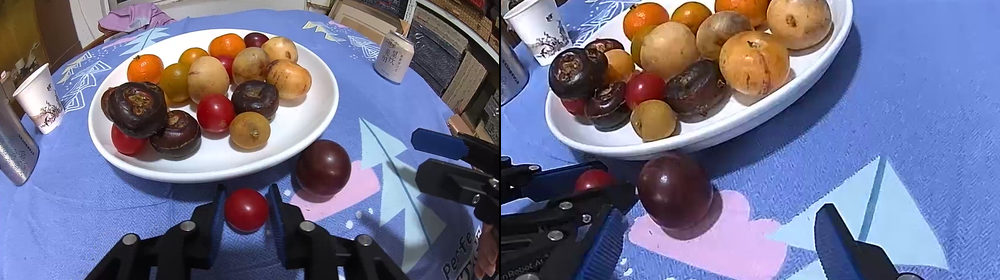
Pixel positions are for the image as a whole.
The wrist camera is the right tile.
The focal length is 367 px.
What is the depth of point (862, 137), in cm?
19.8
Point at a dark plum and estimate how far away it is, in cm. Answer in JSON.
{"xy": [675, 189], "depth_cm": 17.2}
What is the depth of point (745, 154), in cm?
21.7
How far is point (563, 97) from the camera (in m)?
0.26
